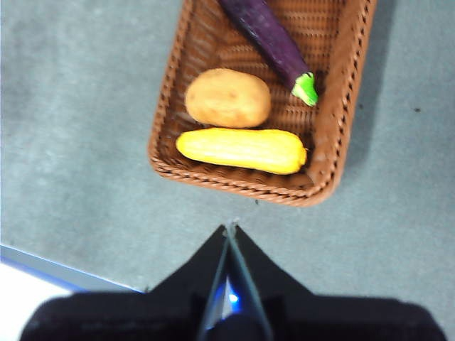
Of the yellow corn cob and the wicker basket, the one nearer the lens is the yellow corn cob.
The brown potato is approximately 5.5 cm in width.
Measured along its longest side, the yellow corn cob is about 12.9 cm.
